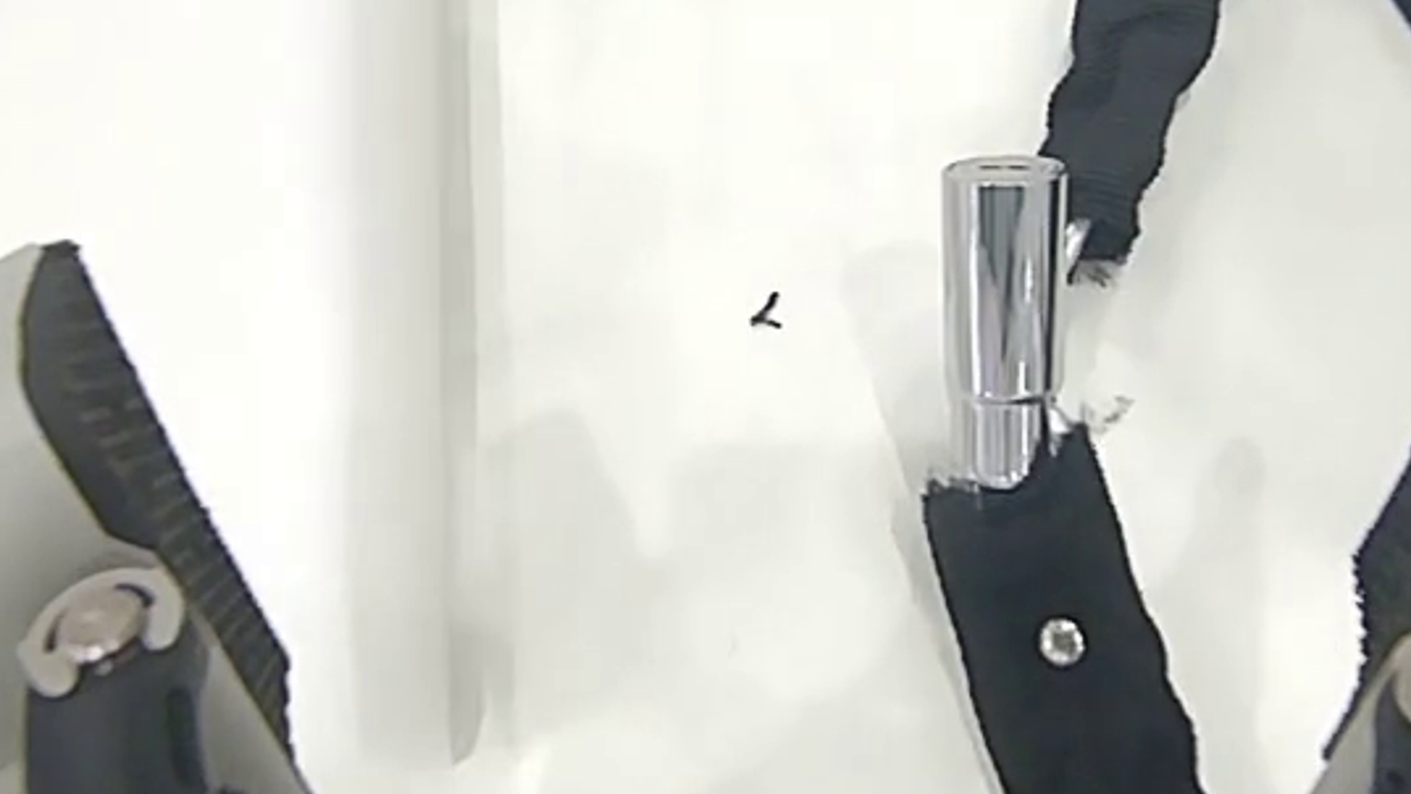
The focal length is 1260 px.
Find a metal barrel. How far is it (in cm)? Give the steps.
Position in the image: (1005, 319)
Endpoints: (998, 491), (1010, 157)
Span in the image = √((1010 - 998)² + (491 - 157)²) = 334 px
True span ≈ 5.1 cm
Depth = focal length · true span / span in the image = 1260 · 5.1 / 334 = 19.2 cm
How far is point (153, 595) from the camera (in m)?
0.09
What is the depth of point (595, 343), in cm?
22.6
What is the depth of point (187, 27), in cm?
21.1
